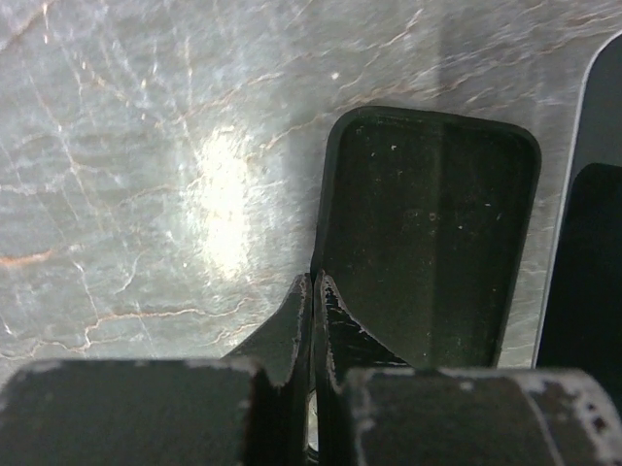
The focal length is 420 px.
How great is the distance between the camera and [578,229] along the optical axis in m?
0.160

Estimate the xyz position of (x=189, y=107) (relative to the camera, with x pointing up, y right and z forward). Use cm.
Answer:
(4.6, -4.4, 15.4)

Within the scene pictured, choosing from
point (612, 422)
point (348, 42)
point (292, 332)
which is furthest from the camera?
point (348, 42)

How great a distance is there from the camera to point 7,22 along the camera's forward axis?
0.149 meters

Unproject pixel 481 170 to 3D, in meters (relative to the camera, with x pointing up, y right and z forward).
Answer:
(0.023, 0.063, 0.154)

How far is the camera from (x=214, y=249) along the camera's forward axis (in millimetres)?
166

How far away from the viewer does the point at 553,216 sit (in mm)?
159

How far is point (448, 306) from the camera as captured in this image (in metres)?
0.166

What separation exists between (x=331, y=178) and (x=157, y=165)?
0.066m

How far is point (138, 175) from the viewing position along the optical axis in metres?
0.160

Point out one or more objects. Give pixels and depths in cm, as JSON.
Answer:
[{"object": "table", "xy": [96, 147], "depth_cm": 15.8}, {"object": "black case", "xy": [431, 229], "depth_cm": 15.9}]

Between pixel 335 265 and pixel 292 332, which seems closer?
pixel 292 332

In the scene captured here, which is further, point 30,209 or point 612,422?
point 30,209

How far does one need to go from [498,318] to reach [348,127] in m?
0.096

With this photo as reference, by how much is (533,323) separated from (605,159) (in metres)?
0.070

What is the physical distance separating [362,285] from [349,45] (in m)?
0.089

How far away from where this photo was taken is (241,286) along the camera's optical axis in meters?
0.170

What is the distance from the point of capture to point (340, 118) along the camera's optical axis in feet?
0.502
